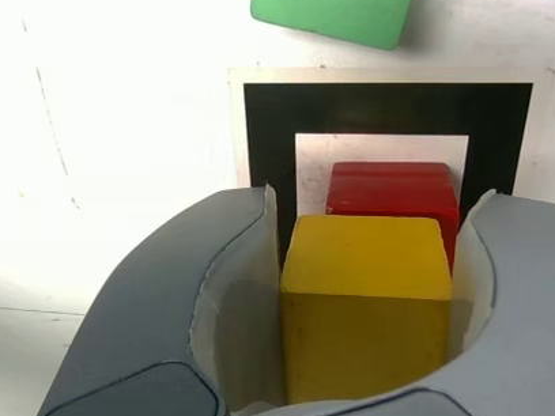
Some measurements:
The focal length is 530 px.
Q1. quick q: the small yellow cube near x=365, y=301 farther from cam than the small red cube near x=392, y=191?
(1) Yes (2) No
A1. 2

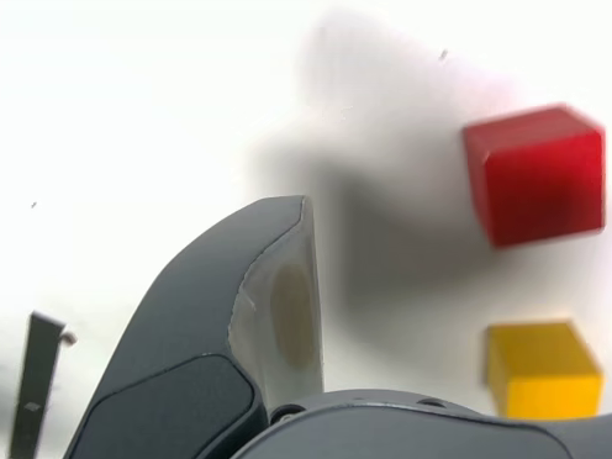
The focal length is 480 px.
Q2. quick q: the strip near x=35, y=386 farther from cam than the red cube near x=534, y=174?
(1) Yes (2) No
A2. 1

